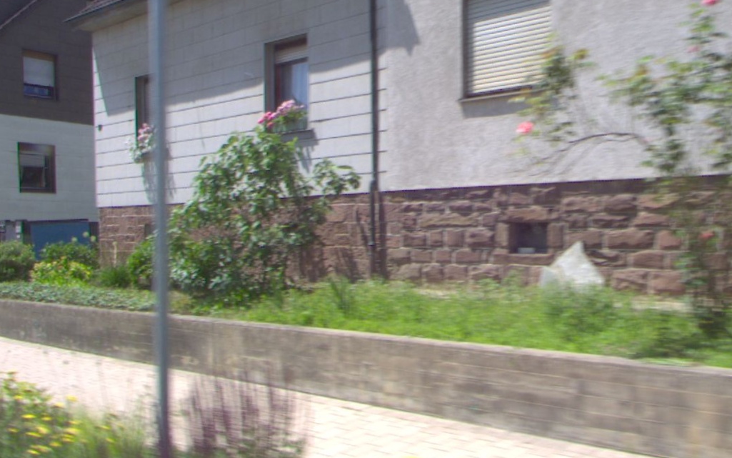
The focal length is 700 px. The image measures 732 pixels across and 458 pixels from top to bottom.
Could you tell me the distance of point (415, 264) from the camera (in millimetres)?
9314

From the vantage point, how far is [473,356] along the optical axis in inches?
207

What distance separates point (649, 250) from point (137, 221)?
10.5m

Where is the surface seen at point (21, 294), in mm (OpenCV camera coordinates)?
(-5151, 958, 11565)

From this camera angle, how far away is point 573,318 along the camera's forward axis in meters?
5.41

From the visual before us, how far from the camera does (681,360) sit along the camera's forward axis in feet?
14.9

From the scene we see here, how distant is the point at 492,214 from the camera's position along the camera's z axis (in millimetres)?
8392

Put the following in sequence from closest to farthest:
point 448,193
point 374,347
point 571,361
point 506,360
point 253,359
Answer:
point 571,361 → point 506,360 → point 374,347 → point 253,359 → point 448,193

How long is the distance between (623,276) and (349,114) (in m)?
4.67

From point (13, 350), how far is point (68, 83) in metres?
16.4

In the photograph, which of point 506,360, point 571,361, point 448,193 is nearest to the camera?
point 571,361

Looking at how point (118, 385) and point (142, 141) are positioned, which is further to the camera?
point (142, 141)

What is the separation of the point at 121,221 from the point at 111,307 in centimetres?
571

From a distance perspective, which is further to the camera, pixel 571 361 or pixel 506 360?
pixel 506 360

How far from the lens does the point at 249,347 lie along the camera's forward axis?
7294 millimetres

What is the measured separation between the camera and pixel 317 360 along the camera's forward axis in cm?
656

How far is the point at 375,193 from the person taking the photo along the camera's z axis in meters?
9.77

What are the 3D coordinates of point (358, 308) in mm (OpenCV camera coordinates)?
(-55, 739, 6898)

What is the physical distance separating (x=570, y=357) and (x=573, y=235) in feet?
10.3

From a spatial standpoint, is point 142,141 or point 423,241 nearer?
point 423,241

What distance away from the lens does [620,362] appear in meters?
4.46

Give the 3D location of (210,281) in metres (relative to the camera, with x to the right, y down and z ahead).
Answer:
(-2.13, 0.71, 10.25)

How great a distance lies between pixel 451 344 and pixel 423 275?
3.69 metres
